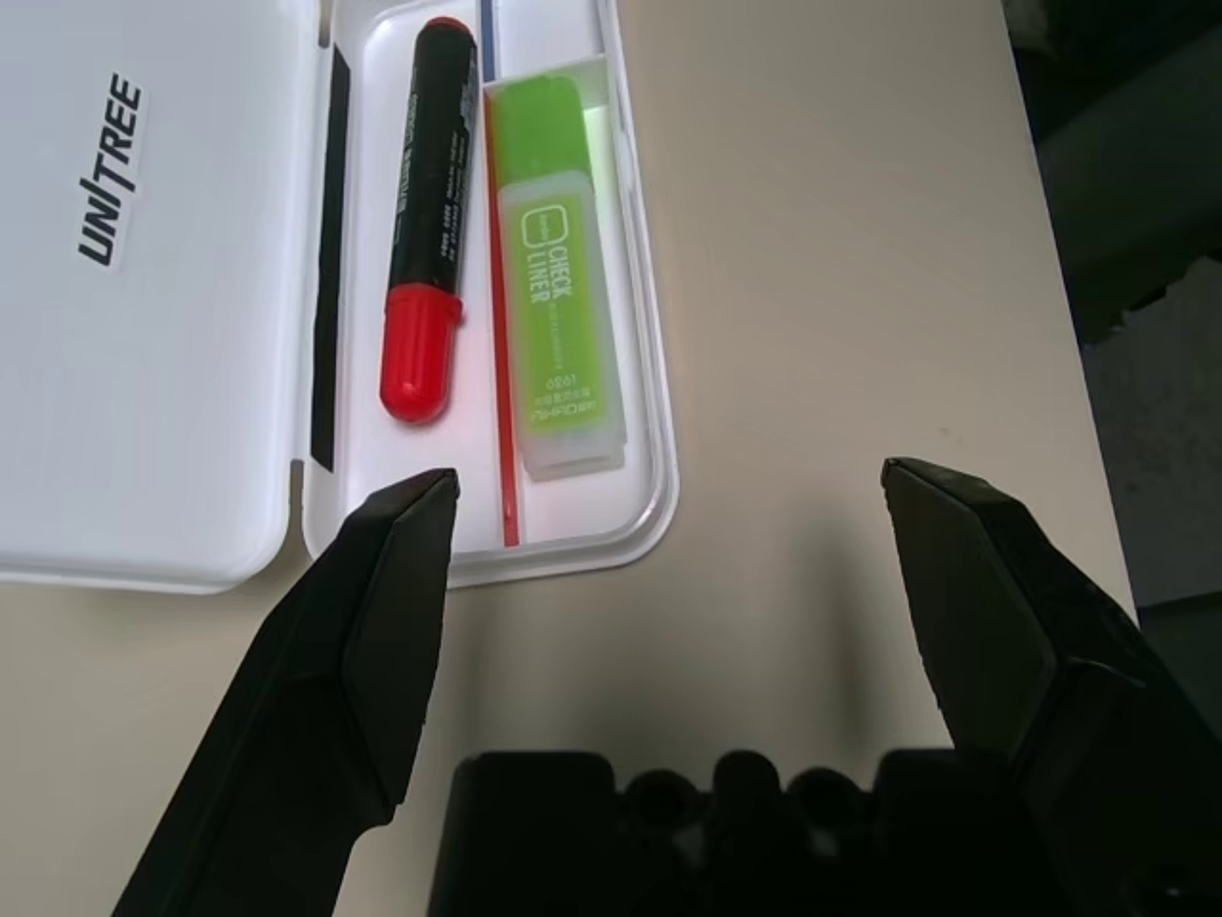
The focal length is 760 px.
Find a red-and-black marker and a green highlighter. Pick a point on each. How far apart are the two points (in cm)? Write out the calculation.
Red-and-black marker: at (422, 304), depth ≈ 19.1 cm
Green highlighter: at (562, 342), depth ≈ 17.9 cm
Offset across the image ≈ 3.8 cm
Depth offset = 19.1 − 17.9 = 1.2 cm
Total distance = √(offset across the image² + depth offset²) = √(3.8² + 1.2²) = 4.0 cm
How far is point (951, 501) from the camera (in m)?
0.10
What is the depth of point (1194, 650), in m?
0.28
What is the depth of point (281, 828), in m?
0.08
